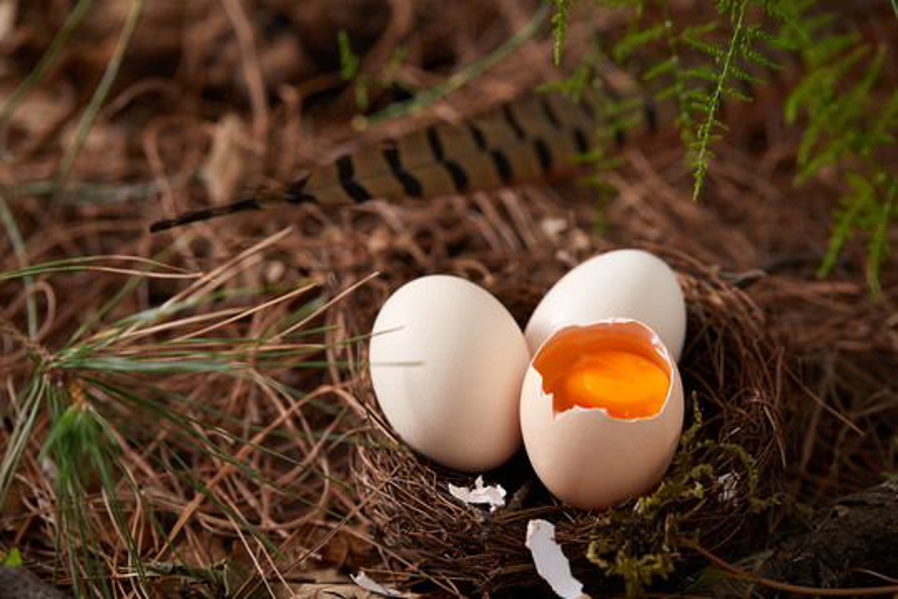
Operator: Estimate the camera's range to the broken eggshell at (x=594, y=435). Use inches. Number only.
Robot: 12.1
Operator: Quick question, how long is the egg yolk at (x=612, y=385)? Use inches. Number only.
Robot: 1.2
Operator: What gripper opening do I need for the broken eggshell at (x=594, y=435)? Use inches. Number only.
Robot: 1.6
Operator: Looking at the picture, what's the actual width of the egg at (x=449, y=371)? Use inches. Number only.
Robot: 1.7
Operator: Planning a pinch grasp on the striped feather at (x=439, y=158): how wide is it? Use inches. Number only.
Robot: 0.9
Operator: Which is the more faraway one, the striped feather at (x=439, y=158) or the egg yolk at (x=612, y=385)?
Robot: striped feather
